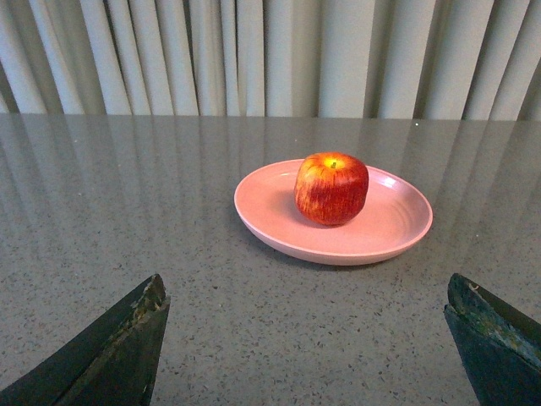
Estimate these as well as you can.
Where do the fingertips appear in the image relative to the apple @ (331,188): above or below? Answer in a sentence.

The fingertips appear below the apple @ (331,188) in the image.

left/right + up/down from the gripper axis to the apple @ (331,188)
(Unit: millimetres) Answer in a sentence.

To line the gripper up with the apple @ (331,188) in its own frame, it should move 46 millimetres right and 65 millimetres down.

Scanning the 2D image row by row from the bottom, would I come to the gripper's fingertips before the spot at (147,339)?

No.

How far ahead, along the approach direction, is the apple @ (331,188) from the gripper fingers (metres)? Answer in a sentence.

Ignoring sideways offset, the apple @ (331,188) is ahead of the fingertips along the gripper's pointing direction by 0.190 metres.

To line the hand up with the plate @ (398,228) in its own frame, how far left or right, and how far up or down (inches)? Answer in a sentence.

To center the plate @ (398,228) on the tool axis, the gripper moves 4.6 inches right and 4.5 inches down.

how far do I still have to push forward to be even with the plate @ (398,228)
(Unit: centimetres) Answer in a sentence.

To be level with the plate @ (398,228), the gripper must still advance 19.8 centimetres.

